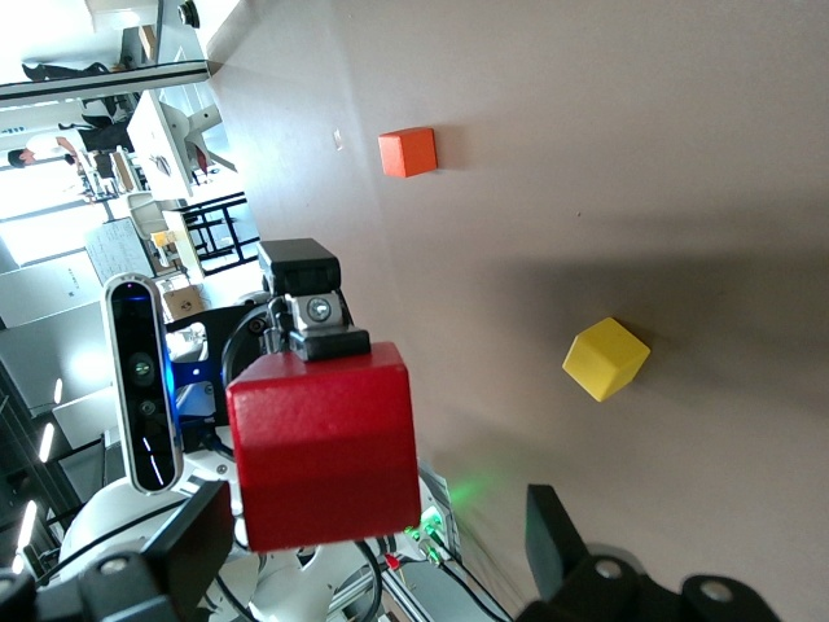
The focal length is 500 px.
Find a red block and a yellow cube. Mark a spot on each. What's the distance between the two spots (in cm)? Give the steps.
Red block: pixel (324, 430), depth ~ 13.7 cm
Yellow cube: pixel (605, 357), depth ~ 42.7 cm
Difference in the image plane ~ 18.6 cm
Depth difference = 42.7 - 13.7 = 29.0 cm
Straight-line distance = sqrt(difference in the image plane**2 + depth difference**2) = sqrt(18.6**2 + 29.0**2) = 34.5 cm
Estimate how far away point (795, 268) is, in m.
0.325
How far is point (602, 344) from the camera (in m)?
0.438
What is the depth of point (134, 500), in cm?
46.7
